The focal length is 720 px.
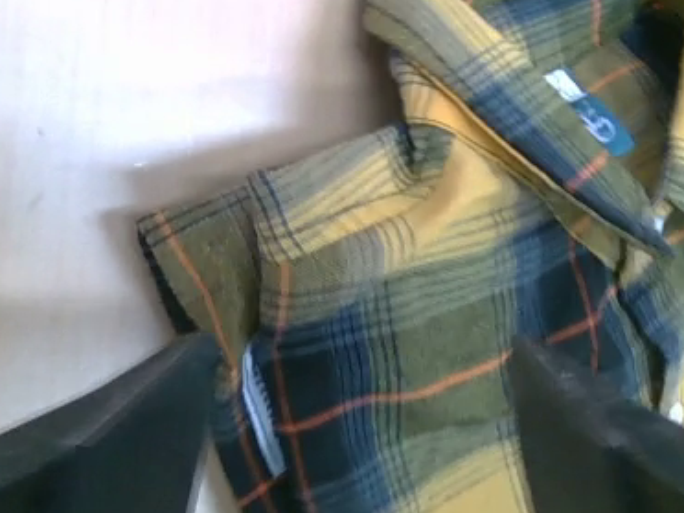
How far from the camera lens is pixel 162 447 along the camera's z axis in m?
0.117

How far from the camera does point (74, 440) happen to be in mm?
90

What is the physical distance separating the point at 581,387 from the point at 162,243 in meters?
0.117

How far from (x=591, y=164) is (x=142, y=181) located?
13.5 cm

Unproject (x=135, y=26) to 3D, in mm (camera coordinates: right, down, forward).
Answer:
(-54, -60, 189)

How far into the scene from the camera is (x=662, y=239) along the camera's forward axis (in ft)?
0.808

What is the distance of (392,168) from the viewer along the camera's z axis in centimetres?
20.0

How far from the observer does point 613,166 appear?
0.228 metres

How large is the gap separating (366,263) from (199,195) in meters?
0.051

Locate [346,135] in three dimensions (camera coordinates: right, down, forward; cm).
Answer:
(0.1, -3.9, 22.7)

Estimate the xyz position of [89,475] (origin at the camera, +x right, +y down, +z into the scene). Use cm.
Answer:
(-3.1, 2.7, 8.9)

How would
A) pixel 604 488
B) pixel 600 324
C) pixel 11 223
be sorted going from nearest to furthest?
1. pixel 604 488
2. pixel 11 223
3. pixel 600 324

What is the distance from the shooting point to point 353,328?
0.195 metres

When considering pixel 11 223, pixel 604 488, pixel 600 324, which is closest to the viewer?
pixel 604 488

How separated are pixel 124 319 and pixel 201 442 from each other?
0.063 meters

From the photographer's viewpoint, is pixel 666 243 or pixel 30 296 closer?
pixel 30 296

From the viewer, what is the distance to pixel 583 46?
0.845ft

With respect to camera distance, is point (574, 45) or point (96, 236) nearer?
point (96, 236)

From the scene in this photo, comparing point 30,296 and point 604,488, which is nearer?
point 604,488

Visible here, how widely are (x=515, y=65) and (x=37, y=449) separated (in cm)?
17.0

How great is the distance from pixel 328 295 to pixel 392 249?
22mm

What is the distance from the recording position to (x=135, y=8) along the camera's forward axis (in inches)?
7.41

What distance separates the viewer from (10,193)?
0.577 ft
